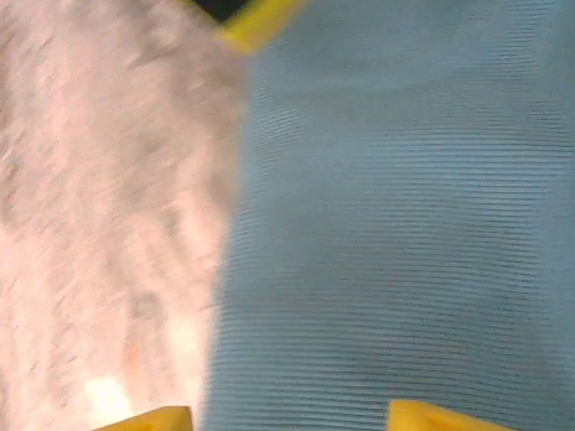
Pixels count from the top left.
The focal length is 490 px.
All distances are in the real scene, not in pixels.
The point at column 487, row 426 and the point at column 73, row 264 sit about 6.5 inches from each other.
The point at column 306, row 61 and the point at column 47, row 379 sit about 5.9 inches from each other.
The point at column 72, row 213 and the point at column 335, row 77 sit about 4.7 inches from each other.
Along the camera's viewing axis, the point at column 487, row 426 is 3.0 inches out.
The point at column 73, row 264 is at a depth of 7.5 inches.
Comparing how far the point at column 72, row 213 and the point at column 306, row 61 are from the camera, the farther is the point at column 72, row 213.
Judging by eye, the point at column 47, row 379 is 6.9 inches from the camera.
